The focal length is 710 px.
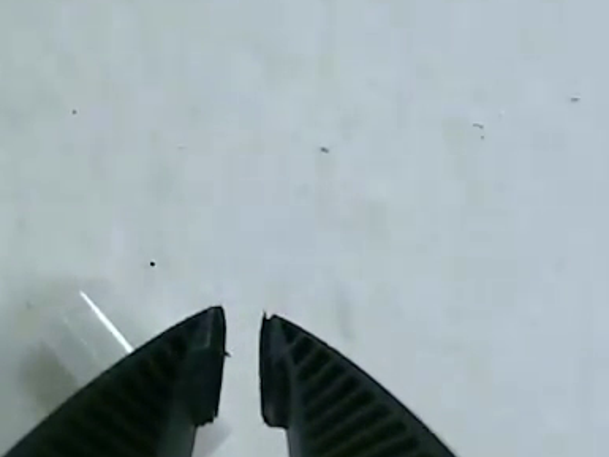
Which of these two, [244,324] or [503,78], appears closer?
[244,324]

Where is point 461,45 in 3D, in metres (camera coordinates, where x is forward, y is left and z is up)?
(0.204, -0.044, 0.051)

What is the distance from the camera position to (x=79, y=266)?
6.07 inches

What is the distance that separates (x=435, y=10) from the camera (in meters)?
0.205

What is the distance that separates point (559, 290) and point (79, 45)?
5.33 inches

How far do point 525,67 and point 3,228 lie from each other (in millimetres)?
147

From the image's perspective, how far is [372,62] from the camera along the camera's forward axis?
194mm

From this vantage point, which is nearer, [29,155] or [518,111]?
[29,155]

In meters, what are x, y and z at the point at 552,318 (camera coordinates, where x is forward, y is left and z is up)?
(0.185, -0.064, -0.023)

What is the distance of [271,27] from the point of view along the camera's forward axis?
0.188m

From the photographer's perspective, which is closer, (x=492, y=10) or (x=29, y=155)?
(x=29, y=155)

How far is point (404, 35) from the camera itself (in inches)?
7.85

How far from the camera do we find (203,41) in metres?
0.181

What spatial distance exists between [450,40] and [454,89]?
15mm

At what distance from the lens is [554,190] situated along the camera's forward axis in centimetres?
19.8

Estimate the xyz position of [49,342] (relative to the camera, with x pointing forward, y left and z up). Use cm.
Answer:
(14.8, 5.4, -2.4)

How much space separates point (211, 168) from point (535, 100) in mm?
97

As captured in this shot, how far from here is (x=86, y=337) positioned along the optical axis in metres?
0.150

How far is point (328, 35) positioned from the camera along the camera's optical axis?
19.2 cm

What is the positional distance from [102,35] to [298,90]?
0.164 ft
